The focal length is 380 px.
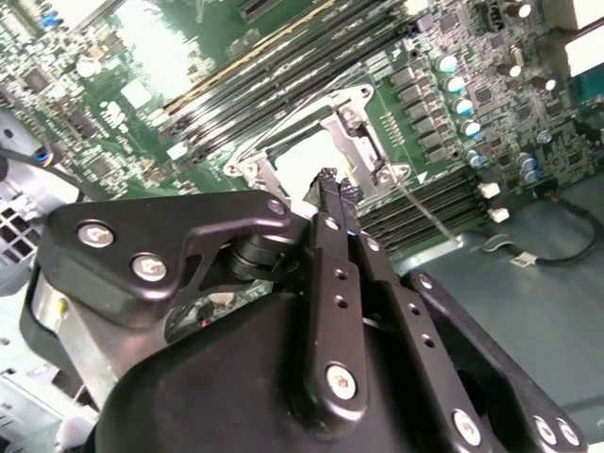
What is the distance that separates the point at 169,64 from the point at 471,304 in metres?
0.220

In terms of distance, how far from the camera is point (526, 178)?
0.748 feet

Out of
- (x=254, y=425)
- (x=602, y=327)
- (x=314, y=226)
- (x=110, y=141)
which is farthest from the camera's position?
(x=110, y=141)

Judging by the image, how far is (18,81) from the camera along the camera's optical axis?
0.711 ft

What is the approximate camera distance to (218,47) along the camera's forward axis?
8.04 inches

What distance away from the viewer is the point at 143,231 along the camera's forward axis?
7.8 cm

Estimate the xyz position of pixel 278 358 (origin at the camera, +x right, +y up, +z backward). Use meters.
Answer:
(-0.004, -0.025, -0.070)

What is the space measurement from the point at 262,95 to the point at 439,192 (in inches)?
4.98

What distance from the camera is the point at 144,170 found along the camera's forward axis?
0.243 metres

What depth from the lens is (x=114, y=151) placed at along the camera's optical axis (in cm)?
23.7

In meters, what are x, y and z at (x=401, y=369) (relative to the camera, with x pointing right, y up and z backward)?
(0.021, -0.031, -0.079)

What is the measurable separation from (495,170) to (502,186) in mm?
12

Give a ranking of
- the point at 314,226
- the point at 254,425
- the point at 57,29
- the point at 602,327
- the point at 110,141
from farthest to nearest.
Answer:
the point at 110,141, the point at 57,29, the point at 602,327, the point at 314,226, the point at 254,425

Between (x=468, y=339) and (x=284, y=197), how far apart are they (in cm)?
16.2

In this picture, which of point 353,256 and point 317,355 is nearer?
point 317,355

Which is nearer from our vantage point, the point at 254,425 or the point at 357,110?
the point at 254,425

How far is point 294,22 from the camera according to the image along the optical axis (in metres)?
0.195

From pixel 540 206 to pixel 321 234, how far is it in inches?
7.82

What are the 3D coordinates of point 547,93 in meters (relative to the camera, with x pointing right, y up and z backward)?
(0.140, 0.074, -0.210)

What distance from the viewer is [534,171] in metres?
0.227

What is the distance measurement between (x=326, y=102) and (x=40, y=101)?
0.171m

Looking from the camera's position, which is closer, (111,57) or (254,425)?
(254,425)

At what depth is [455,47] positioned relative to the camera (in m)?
0.200
